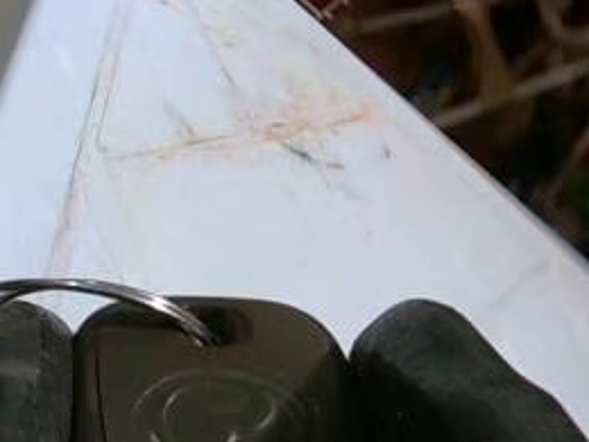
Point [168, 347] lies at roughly 9.8 cm from the camera.
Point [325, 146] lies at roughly 40.7 cm from the camera.
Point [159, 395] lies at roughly 9.2 cm from the camera.
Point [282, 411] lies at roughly 9.3 cm from the camera.
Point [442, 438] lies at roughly 7.7 cm from the camera.
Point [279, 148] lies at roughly 37.2 cm from the camera.
